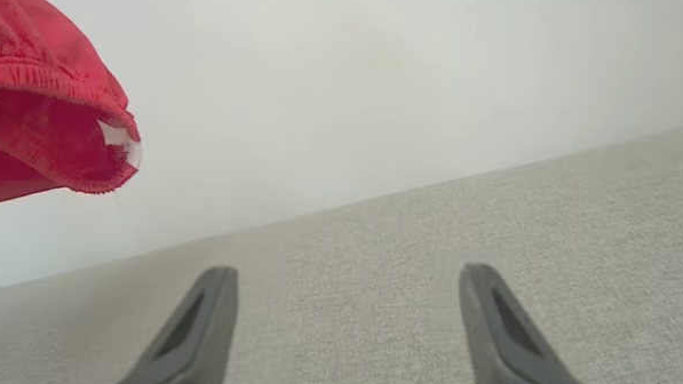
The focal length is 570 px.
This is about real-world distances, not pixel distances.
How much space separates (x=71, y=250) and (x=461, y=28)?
480 mm

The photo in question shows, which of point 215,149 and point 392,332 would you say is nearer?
point 392,332

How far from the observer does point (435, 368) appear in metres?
0.235

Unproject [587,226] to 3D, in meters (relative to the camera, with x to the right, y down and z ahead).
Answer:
(0.136, 0.020, 0.303)

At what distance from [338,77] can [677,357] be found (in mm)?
401

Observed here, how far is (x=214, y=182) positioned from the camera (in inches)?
23.35

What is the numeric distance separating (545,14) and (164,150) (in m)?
0.392

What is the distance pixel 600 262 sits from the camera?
27.1 centimetres

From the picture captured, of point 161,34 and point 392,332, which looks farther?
point 161,34

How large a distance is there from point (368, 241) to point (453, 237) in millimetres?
55

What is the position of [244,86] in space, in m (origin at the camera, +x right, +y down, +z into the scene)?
(-0.093, -0.101, 0.551)

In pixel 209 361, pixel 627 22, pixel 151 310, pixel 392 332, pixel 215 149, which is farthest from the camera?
pixel 215 149

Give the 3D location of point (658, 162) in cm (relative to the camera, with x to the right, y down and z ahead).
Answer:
(20.6, -1.9, 35.4)

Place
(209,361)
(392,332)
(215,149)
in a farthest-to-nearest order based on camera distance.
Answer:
(215,149), (392,332), (209,361)

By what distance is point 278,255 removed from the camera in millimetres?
374

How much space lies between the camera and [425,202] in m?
0.391

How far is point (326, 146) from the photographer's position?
1.879ft

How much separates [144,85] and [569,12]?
404 millimetres

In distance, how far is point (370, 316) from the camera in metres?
0.279

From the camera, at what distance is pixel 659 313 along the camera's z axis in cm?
23.0

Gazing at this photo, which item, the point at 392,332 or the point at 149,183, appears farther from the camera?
the point at 149,183

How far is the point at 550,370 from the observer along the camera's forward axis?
0.079m

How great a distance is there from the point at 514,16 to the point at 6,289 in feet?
1.625
